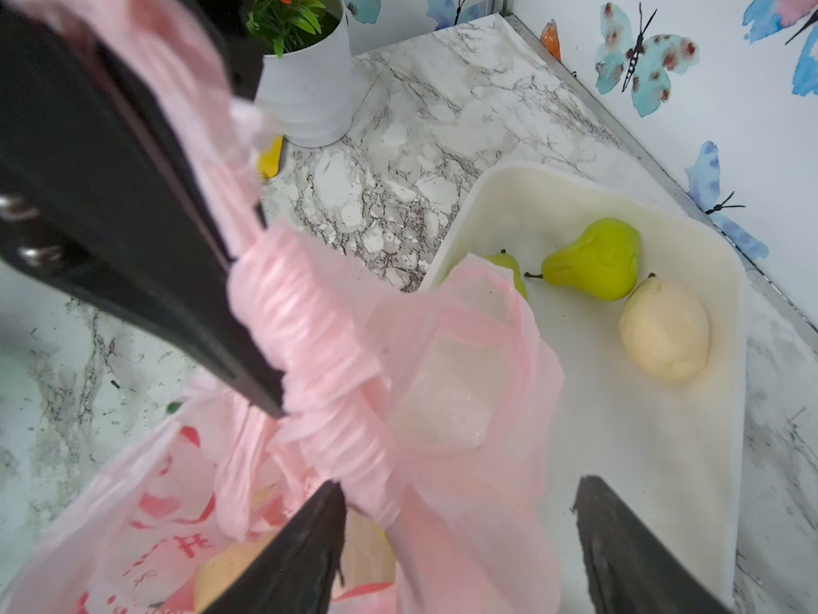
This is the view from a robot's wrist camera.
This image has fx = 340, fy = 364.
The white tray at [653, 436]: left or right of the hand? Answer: right
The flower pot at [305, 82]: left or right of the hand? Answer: left
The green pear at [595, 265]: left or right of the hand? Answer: right
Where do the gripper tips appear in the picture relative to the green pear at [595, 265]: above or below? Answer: Below
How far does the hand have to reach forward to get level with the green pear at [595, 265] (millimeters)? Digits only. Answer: 233
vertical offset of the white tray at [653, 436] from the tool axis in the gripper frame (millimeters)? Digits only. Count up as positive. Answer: -145
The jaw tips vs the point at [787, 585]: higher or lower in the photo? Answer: Higher
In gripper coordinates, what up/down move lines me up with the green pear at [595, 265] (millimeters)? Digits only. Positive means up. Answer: -21
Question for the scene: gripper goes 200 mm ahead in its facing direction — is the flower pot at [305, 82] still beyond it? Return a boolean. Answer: True
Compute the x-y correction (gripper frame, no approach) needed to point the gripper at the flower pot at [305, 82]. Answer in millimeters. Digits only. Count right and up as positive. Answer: [-150, 121]
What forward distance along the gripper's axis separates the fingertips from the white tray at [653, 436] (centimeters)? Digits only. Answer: 16.3
